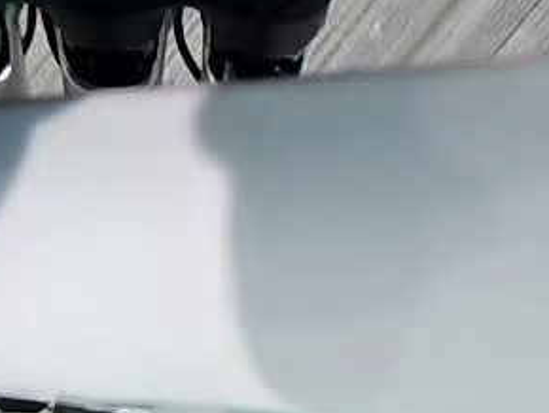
Need depth of point <290, 12> from the camera.

About 0.084 metres.

Estimate the distance between the camera and point <502, 182>.

About 0.069 metres.

Camera-to-point <292, 226> range?

About 0.071 metres.

Find out if point <91, 101> is farther than 0.031 metres from the camera

Yes.

